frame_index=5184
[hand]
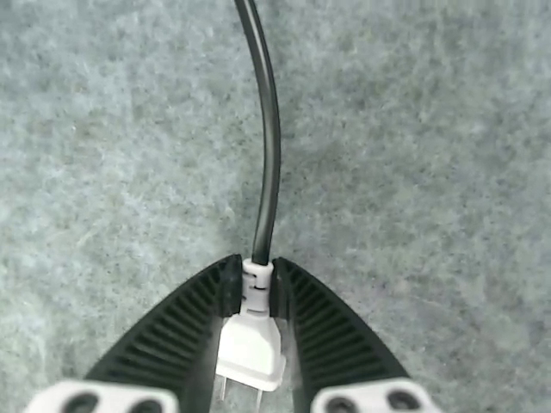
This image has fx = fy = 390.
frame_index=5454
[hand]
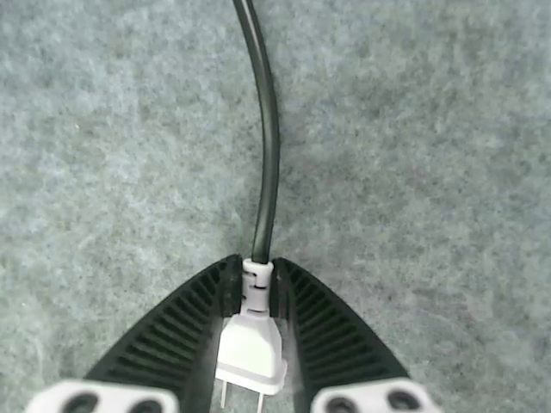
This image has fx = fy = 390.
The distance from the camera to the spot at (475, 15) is 11.1 cm.
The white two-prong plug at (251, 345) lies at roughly 11.9 cm from the camera.
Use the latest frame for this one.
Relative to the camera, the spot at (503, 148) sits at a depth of 11.7 cm.
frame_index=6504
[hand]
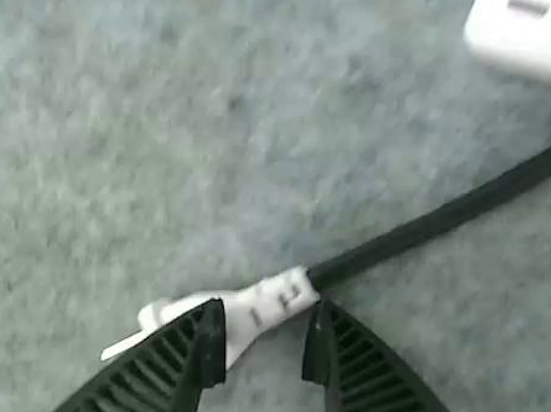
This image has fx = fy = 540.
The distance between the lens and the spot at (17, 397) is 14.8 cm.
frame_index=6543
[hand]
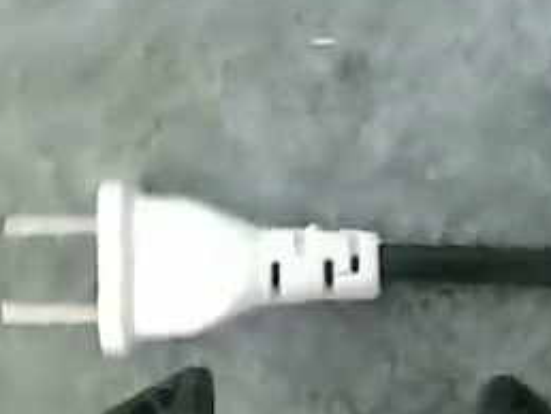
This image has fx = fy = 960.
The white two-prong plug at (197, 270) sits 13.3 cm from the camera.
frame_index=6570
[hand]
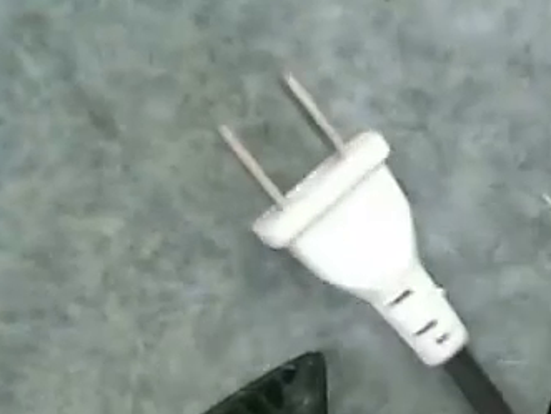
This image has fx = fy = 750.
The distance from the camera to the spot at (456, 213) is 12.9 cm.
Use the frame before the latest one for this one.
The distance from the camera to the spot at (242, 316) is 14.3 cm.
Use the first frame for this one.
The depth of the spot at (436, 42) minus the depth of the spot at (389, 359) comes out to 3.2 cm.
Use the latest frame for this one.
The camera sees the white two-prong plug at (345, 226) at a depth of 11.5 cm.
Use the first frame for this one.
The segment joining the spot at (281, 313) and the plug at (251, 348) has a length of 2.2 cm.
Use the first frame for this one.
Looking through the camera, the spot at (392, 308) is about 12.9 cm away.
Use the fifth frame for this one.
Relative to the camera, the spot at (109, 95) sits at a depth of 12.1 cm.
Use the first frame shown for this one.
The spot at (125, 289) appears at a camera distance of 13.0 cm.
